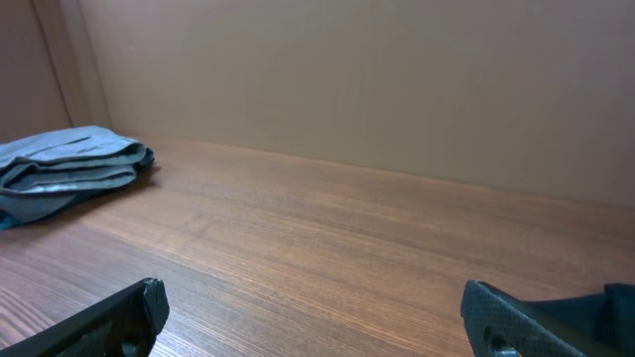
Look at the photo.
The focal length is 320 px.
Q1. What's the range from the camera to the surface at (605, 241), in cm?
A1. 41.9 centimeters.

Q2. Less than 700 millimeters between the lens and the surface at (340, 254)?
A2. Yes.

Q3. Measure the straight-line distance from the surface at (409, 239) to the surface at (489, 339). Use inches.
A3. 14.3 inches.

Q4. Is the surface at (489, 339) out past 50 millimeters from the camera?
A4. Yes.

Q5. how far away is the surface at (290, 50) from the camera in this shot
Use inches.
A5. 24.5 inches.

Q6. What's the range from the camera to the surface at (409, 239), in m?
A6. 0.434 meters.

